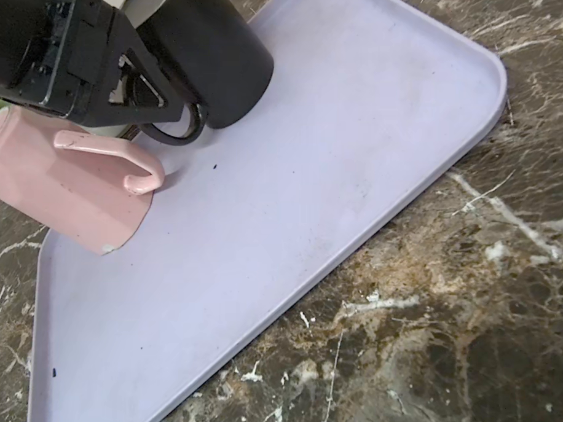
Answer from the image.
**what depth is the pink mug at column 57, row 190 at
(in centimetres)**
In this image, the depth of the pink mug at column 57, row 190 is roughly 32.8 centimetres.

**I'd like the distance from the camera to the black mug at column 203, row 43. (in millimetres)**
The black mug at column 203, row 43 has a depth from the camera of 311 millimetres.

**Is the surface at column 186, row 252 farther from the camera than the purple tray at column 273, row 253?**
Yes

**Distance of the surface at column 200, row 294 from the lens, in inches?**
In camera coordinates, the surface at column 200, row 294 has a depth of 11.1 inches.

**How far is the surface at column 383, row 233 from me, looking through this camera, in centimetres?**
The range from the camera to the surface at column 383, row 233 is 21.9 centimetres.

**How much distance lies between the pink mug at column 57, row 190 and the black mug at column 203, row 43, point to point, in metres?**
The vector from the pink mug at column 57, row 190 to the black mug at column 203, row 43 has a length of 0.150 metres.

